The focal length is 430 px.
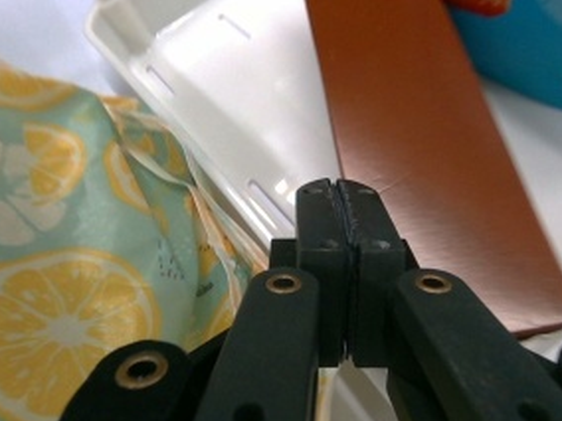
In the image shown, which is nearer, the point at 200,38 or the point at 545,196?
the point at 545,196

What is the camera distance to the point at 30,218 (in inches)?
5.50

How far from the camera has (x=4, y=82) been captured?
15.7 cm

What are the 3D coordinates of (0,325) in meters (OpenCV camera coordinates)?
(-0.074, 0.030, 0.118)

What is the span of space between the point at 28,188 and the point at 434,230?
0.13 meters

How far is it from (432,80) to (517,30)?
0.174 ft

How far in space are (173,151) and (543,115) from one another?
160mm

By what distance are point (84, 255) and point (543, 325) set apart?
0.424 ft

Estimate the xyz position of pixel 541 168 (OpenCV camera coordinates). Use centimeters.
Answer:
(10.8, -1.7, 17.1)

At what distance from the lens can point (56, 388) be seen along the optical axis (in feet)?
0.38

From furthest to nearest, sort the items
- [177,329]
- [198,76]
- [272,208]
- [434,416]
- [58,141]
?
[198,76], [272,208], [58,141], [177,329], [434,416]

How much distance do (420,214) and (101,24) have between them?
0.22 m

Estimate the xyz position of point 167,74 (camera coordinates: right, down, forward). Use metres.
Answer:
(-0.067, -0.081, 0.258)

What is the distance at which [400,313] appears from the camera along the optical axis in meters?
0.07

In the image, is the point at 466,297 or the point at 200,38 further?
the point at 200,38

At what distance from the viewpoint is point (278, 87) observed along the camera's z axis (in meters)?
0.23

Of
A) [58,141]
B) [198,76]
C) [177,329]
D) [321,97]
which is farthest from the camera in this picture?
[198,76]

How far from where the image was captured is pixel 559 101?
0.17 meters

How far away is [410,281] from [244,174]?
0.486 feet

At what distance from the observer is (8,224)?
13.6 cm

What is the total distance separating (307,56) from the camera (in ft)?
0.77

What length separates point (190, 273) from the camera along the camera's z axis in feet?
0.48
